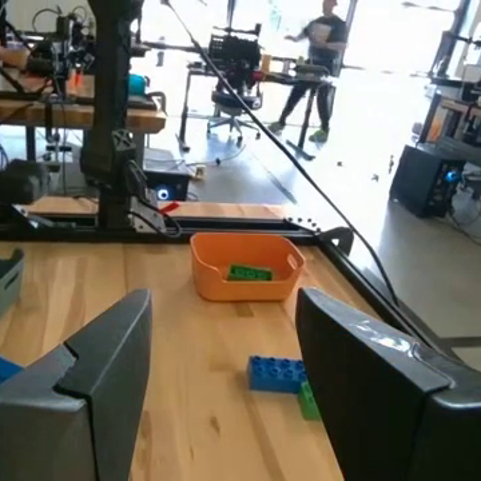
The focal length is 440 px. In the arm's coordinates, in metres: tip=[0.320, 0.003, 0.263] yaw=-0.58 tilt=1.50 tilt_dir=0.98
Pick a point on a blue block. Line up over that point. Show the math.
Blue block: pixel (274, 373)
Going straight down, the gripper lands: below the picture
Error right in the picture ~ 0.101 m
Error up in the picture ~ 0.267 m
Picture right, in the arm's axes = (cos(yaw), sin(yaw)) = (cos(-0.58), sin(-0.58)) = (0.836, -0.548)
Picture up, in the arm's axes = (-sin(yaw), cos(yaw)) = (0.548, 0.836)
Move = error right * picture right + error up * picture up = 0.101 * (0.836, -0.548) + 0.267 * (0.548, 0.836) = (0.231, 0.168) m
New position = tip + move = (0.320, 0.003) + (0.231, 0.168) = (0.551, 0.171) m
Distance to move = sqrt(0.231**2 + 0.168**2) = 0.286 m
Already lined up (within 0.02 m)? 0.286 >= 0.02, so no
